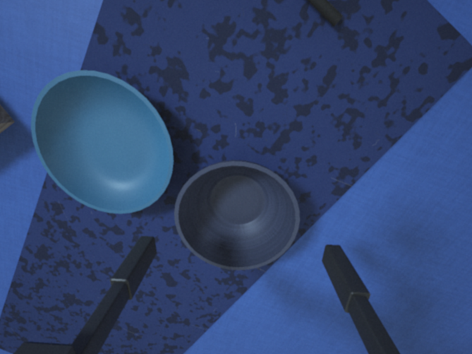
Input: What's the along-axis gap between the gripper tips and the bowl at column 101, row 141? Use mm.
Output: About 70 mm along the axis.
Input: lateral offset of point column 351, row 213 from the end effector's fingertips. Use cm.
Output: About 10 cm to the right, I think.
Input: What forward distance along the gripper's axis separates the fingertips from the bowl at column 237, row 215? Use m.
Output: Estimated 0.07 m.
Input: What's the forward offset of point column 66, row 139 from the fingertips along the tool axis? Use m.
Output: Around 0.07 m forward.
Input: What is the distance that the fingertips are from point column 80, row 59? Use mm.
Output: It measures 177 mm.
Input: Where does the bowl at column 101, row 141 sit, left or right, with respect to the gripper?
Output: Looks like left.
